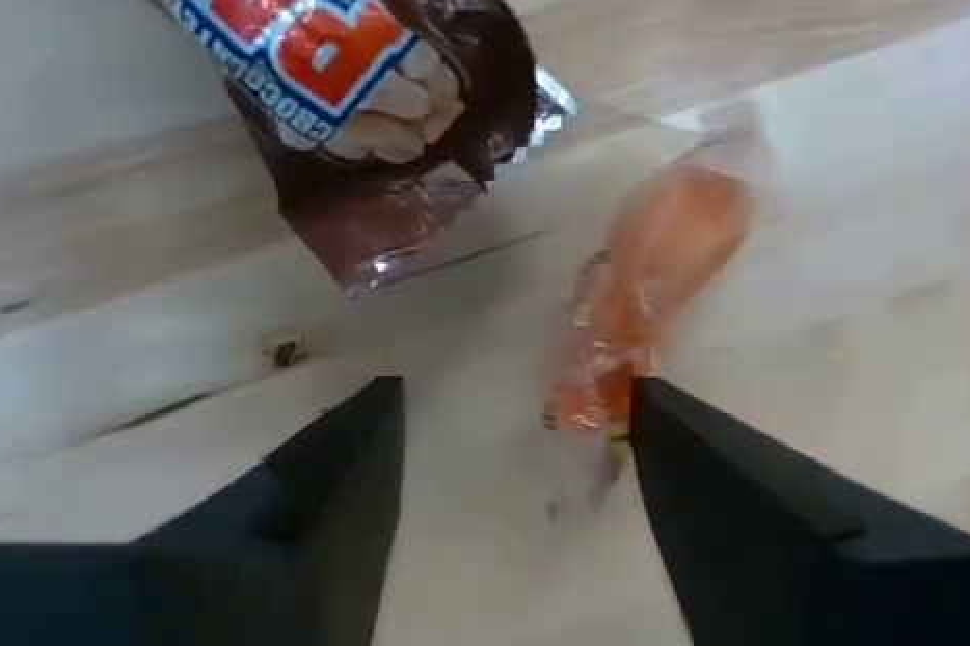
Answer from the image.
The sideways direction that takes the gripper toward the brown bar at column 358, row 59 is left.
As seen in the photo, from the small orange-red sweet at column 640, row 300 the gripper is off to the left.
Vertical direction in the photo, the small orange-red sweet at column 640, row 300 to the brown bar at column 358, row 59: up.
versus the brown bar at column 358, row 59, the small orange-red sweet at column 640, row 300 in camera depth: farther
